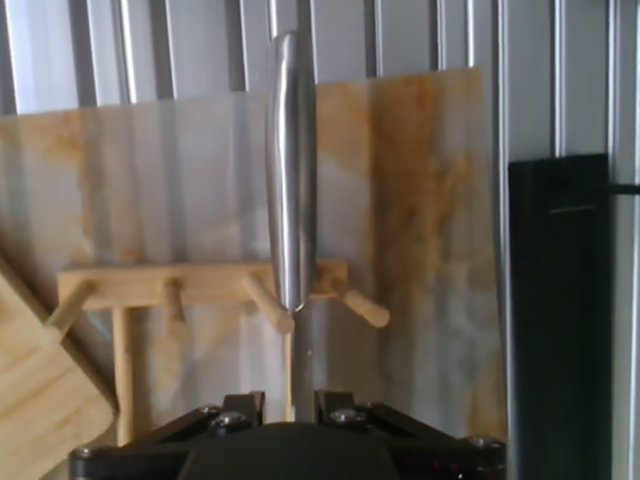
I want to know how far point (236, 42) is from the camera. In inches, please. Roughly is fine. Close to 13in.
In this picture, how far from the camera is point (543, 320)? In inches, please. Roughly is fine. 15in, roughly.
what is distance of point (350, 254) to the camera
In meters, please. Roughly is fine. 0.36m, roughly.
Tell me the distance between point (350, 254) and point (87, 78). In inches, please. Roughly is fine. Roughly 7in.
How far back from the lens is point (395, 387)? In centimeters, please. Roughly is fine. 38cm.
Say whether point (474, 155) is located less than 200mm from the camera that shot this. No
